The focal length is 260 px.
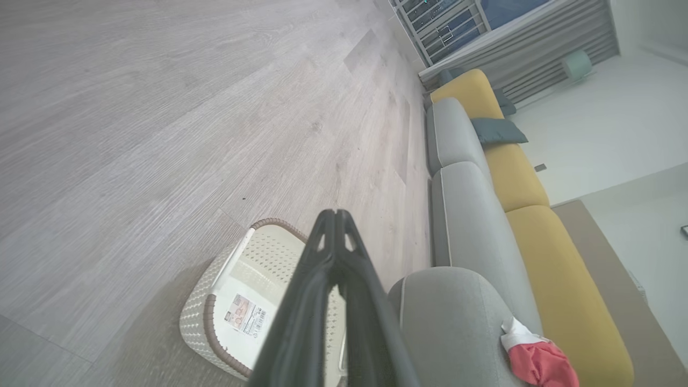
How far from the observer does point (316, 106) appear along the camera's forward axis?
3.542 feet

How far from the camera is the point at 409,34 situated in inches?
143.76

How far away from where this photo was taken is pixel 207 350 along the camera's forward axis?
0.34 m

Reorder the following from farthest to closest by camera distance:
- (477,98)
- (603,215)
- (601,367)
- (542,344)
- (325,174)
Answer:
1. (477,98)
2. (603,215)
3. (601,367)
4. (325,174)
5. (542,344)

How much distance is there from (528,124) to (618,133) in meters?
0.94

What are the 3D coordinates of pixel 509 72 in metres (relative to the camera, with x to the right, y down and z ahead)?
(2.282, -1.537, 3.483)

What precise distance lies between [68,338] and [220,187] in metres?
0.35

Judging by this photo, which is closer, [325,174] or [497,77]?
[325,174]

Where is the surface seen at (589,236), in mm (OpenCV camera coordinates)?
(1862, 385, 1891)

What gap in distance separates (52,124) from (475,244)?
1.51m

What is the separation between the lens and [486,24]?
3.50m

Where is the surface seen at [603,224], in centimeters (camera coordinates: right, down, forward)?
(229.7, 34.1, 219.6)

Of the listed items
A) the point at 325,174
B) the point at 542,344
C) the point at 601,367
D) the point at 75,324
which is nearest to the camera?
the point at 75,324

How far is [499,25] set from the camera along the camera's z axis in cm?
351.9

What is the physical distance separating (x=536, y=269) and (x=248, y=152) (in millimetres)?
1839

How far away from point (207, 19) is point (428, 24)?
367.4cm

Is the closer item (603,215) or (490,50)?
(603,215)

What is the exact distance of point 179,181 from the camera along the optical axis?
0.53 m

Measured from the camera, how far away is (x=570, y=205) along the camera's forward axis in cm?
216.7

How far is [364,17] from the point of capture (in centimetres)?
245.9

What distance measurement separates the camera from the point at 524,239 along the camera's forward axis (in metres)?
1.81

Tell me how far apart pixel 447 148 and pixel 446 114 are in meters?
0.61

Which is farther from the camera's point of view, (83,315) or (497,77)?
(497,77)
